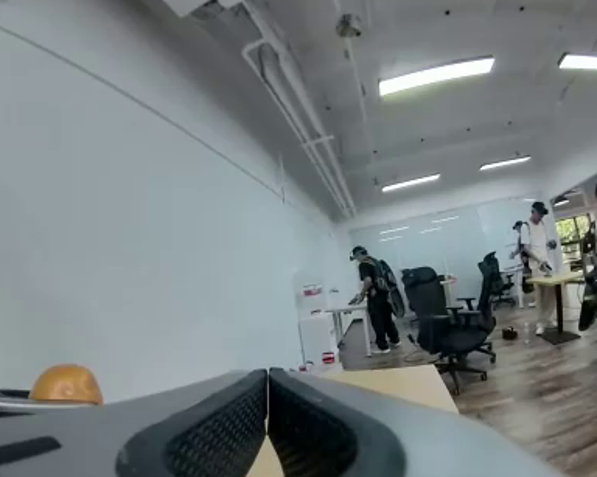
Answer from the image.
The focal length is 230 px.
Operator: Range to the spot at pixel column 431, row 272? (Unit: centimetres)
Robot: 220 cm.
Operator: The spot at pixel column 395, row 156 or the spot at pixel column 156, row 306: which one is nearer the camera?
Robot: The spot at pixel column 156, row 306.
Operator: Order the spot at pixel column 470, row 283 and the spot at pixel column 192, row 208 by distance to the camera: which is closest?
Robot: The spot at pixel column 192, row 208.
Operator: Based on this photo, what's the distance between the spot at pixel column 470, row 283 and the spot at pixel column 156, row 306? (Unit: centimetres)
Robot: 549 cm.
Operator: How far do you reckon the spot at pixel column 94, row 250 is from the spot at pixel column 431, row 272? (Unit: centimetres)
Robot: 257 cm.
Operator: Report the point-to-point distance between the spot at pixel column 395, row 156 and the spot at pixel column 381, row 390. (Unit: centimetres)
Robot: 488 cm.
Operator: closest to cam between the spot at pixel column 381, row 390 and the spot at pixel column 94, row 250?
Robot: The spot at pixel column 94, row 250.
